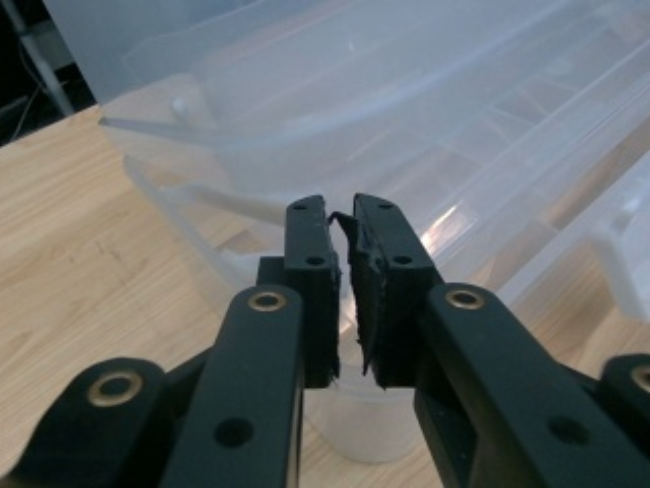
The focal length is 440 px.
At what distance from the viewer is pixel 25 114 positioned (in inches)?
65.76

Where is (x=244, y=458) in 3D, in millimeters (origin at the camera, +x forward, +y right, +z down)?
(48, -9, 24)

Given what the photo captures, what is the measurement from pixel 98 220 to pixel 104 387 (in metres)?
0.31

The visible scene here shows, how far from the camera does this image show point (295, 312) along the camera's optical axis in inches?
2.94

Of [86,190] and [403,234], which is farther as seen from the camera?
[86,190]

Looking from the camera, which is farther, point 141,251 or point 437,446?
point 141,251

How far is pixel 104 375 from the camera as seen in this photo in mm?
61

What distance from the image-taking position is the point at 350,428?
0.21 meters

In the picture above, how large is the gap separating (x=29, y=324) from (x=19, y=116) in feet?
5.99

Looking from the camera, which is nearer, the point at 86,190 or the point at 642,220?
the point at 642,220

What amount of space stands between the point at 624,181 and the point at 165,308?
24.8 cm

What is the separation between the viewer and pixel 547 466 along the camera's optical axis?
0.155ft

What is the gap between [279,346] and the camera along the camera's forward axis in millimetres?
66

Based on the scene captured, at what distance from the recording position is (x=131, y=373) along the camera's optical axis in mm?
62

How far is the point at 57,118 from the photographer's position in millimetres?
1644

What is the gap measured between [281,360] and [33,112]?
2.06 m

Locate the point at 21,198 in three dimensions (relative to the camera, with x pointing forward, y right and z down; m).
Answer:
(0.360, -0.256, -0.039)

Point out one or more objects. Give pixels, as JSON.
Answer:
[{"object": "box wall", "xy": [386, 112]}]
